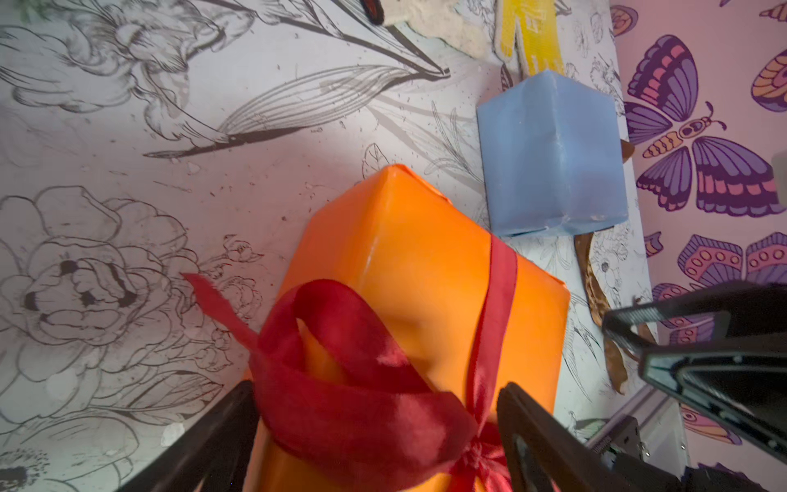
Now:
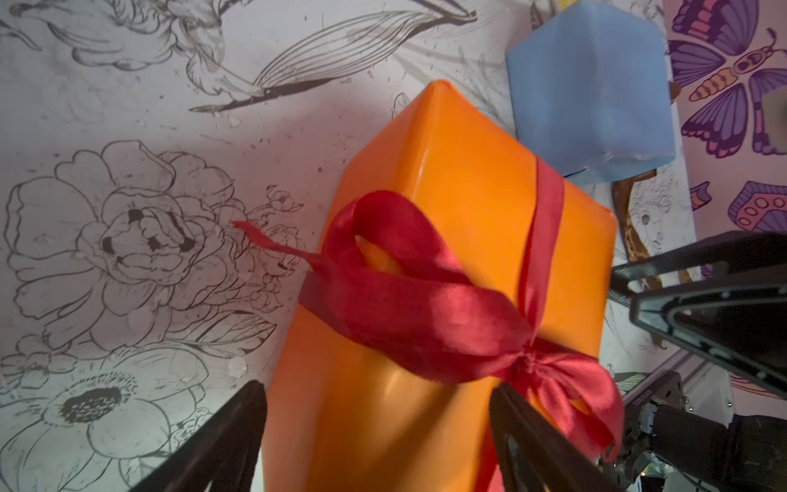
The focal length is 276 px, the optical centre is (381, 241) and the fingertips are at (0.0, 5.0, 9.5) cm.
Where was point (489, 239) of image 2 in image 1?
[438, 326]
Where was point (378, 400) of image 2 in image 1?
out of view
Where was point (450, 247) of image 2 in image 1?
[396, 340]
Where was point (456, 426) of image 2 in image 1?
out of view
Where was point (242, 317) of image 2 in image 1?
[185, 377]
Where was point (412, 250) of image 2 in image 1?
[353, 350]
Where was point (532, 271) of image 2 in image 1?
[482, 355]
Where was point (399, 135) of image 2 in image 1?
[354, 213]
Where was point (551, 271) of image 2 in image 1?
[502, 352]
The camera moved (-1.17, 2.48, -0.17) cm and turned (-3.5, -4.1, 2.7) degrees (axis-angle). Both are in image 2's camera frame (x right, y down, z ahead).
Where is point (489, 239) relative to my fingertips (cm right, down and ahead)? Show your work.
Match in image 1: (438, 326)
Lens distortion: small
Without the rotation = (438, 326) rotated by (3.5, 4.1, -2.7) degrees = (461, 306)
Parallax in y = 306 - 239 = 67 px
Pixels from centre = 306 - 241 = 65 px
Depth = (focal length * move down - pixels from centre * move ahead) / parallax = (276 * 2.48 - 65 * (-0.17)) / 67 = (684.48 - (-11.05)) / 67 = 695.53 / 67 = 10.4 cm
Right of the camera = (x - centre x) * depth / focal length = (489 - 381) * 10.4 / 276 = 4.1 cm
Down from the camera = (y - centre y) * depth / focal length = (239 - 241) * 10.4 / 276 = -0.1 cm
From the fingertips = (right, down, depth) - fingertips = (4.1, -0.1, 10.4) - (0.0, 5.0, 9.5) = (4.1, -5.1, 0.9) cm
Between the fingers? no
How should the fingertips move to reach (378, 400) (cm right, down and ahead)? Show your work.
Match in image 1: out of view, so can't triangulate
Depth ≈ 8.9 cm
Right of the camera ≈ -0.1 cm
Down from the camera ≈ 4.8 cm
From the fingertips = (right, down, depth) - fingertips = (-0.1, 4.8, 8.9) - (0.0, 5.0, 9.5) = (-0.1, -0.2, -0.6) cm
Between the fingers? yes
